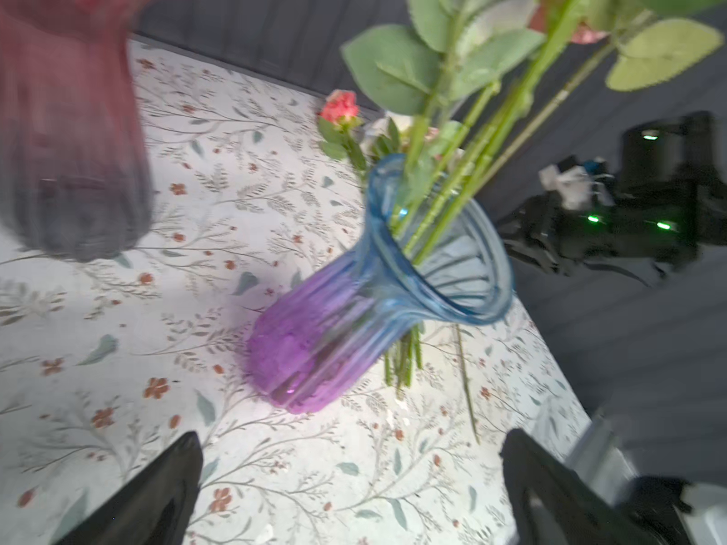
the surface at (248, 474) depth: 24.9 cm
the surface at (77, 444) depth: 20.2 cm
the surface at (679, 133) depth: 30.2 cm
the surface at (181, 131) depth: 37.3 cm
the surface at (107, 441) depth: 21.0 cm
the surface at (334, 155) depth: 52.8 cm
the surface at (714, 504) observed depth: 31.0 cm
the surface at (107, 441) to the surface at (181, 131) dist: 32.4 cm
